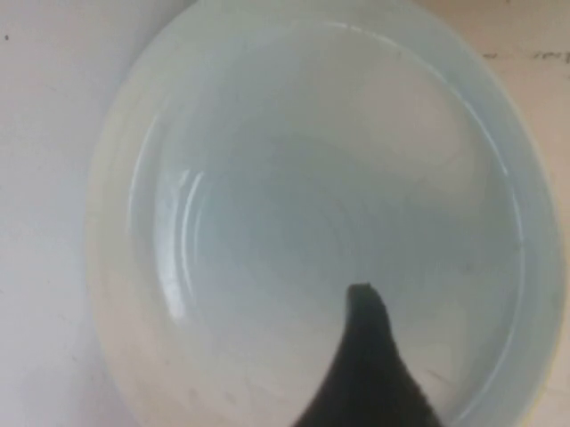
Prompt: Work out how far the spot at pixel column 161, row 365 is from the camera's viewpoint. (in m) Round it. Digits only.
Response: 0.26

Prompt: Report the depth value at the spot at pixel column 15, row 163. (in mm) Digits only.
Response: 307

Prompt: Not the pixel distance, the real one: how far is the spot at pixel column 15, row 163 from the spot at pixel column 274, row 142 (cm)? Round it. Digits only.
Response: 17

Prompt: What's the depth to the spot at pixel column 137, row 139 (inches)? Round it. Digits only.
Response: 10

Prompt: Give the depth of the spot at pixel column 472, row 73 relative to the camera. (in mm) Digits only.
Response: 184

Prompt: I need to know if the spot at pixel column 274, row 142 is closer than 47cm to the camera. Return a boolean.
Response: True

